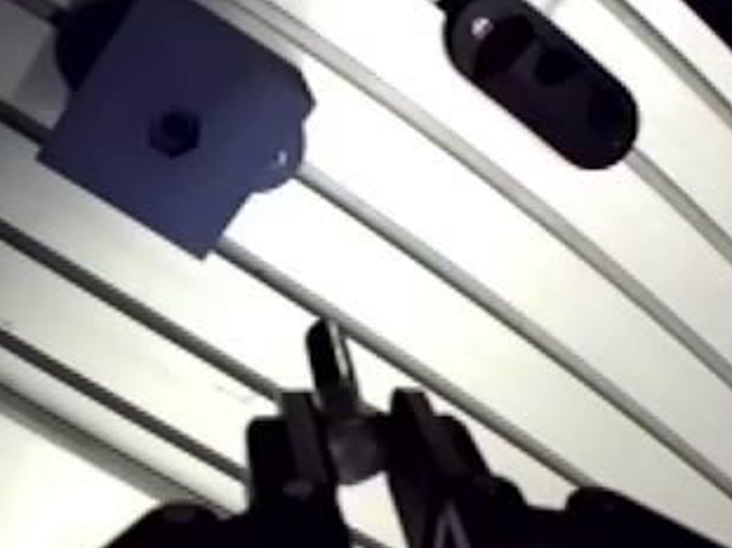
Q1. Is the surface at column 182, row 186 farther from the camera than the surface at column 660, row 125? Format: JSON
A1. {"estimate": false}

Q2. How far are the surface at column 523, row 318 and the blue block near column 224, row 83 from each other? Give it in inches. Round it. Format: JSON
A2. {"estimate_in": 8}

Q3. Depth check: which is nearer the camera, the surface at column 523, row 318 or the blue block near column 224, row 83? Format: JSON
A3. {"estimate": "blue block near column 224, row 83"}

